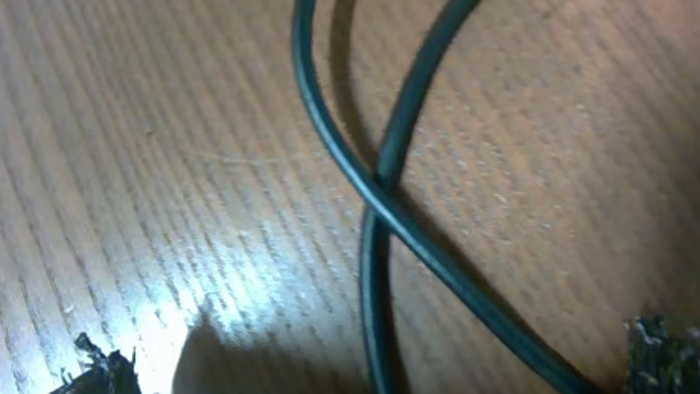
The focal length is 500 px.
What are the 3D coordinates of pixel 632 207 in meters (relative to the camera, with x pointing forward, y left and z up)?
(0.100, -0.059, -0.002)

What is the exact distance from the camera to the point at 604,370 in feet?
0.314

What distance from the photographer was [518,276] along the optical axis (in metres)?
0.101

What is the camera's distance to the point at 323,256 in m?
0.109

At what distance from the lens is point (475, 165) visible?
106mm

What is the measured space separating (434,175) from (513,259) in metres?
0.024

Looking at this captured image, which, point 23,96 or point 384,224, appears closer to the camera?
point 384,224

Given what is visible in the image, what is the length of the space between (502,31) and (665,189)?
4.9cm

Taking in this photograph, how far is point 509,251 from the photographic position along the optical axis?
0.336 ft

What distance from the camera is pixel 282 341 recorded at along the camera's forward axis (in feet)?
0.351

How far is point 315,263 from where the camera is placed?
10.8 cm

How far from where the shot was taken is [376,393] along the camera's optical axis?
100mm

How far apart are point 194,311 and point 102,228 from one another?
0.098ft

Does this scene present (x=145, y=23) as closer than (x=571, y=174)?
No

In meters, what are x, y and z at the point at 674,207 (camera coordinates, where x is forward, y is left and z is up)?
(0.099, -0.067, -0.002)

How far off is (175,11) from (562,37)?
0.092 metres

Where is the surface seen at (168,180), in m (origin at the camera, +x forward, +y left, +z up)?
(0.117, 0.042, 0.004)

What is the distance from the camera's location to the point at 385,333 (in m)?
0.104

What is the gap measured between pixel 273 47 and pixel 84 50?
48 mm

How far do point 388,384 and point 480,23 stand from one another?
81 millimetres
